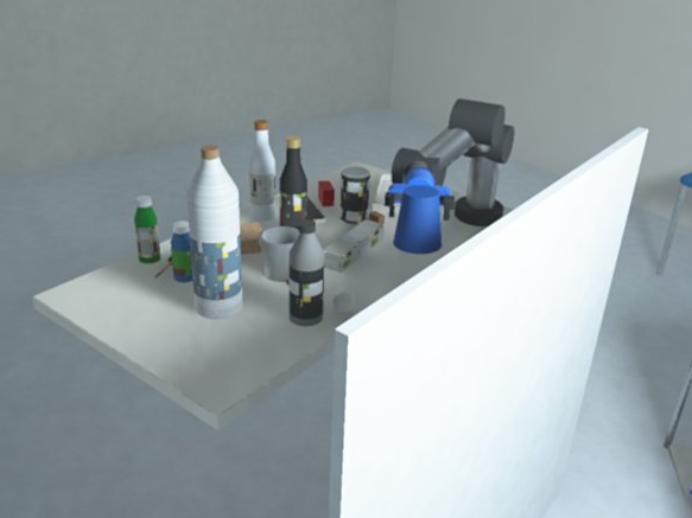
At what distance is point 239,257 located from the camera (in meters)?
1.251

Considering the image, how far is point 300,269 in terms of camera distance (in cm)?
120.8

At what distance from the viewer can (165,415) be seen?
7.289 feet

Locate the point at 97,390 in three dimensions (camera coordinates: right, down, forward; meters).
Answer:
(-0.822, 0.436, 2.315)

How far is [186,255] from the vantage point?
4.450ft

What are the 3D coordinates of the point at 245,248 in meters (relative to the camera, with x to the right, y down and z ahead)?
(-0.214, -0.023, 1.488)

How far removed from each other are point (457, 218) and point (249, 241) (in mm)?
513

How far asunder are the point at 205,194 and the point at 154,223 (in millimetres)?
298

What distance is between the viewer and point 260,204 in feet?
5.325

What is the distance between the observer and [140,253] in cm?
143.5

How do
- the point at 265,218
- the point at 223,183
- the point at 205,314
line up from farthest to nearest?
1. the point at 265,218
2. the point at 205,314
3. the point at 223,183

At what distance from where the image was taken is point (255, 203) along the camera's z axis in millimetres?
1625

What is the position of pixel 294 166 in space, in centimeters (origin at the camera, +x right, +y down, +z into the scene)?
(-10.8, -19.5, 147.9)

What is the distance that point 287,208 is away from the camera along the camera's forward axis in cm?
151.2

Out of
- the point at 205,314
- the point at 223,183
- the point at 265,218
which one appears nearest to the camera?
the point at 223,183

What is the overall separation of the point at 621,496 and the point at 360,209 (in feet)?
3.750

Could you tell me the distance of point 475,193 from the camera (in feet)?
5.406

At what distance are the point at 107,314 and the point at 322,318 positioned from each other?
1.283 ft

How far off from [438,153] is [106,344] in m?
0.767

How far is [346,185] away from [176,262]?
44.4 cm

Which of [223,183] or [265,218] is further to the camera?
[265,218]
